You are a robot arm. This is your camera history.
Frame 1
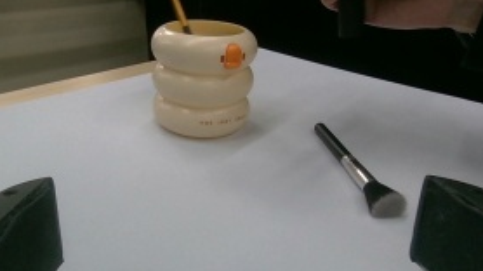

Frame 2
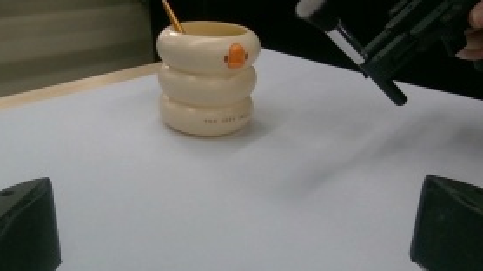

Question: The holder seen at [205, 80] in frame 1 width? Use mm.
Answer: 95

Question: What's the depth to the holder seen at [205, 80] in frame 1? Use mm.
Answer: 343

